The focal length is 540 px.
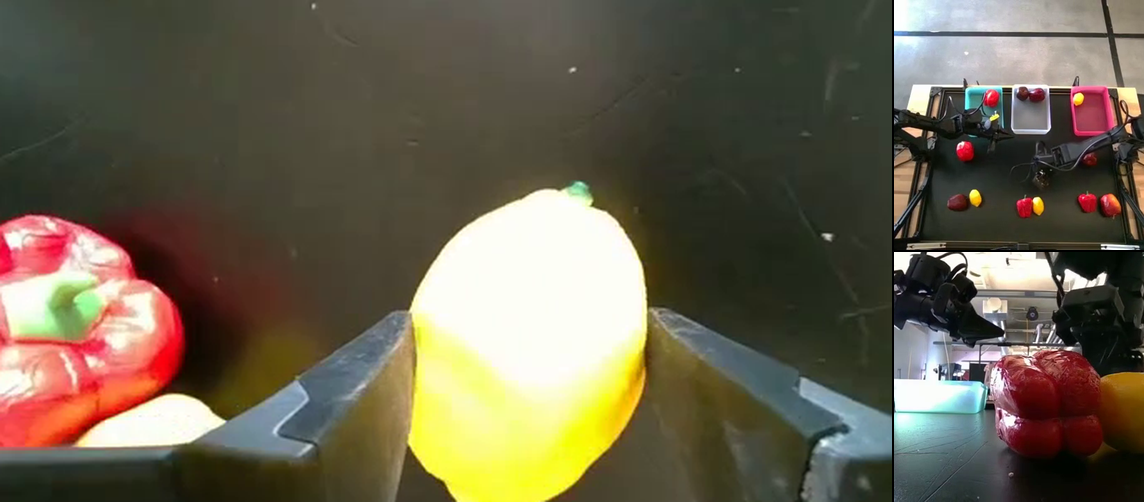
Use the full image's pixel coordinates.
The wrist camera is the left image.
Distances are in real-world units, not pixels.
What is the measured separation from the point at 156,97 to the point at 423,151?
8.8 centimetres

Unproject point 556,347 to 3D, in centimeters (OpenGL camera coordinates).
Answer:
(2.0, -1.7, -9.5)

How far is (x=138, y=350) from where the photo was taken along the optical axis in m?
0.156

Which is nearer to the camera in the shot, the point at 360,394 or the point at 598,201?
the point at 360,394

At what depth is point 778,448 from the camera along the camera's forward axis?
6.3 cm

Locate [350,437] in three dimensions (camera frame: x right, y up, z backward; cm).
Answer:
(-1.2, -2.3, -6.8)

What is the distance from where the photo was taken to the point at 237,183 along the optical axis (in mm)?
165

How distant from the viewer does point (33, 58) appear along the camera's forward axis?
7.16 inches

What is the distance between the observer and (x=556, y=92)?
12.9 centimetres

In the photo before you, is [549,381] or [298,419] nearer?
[298,419]

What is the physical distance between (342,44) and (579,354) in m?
0.102

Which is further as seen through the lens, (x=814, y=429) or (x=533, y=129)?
(x=533, y=129)

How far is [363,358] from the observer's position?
8.2cm

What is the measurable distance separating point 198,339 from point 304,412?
13.2 centimetres

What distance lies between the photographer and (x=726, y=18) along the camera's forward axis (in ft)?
0.372

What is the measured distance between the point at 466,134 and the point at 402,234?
3.3 cm

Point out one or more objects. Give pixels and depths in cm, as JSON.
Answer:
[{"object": "yellow lemon", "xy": [530, 332], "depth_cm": 9.7}]

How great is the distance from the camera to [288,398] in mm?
70
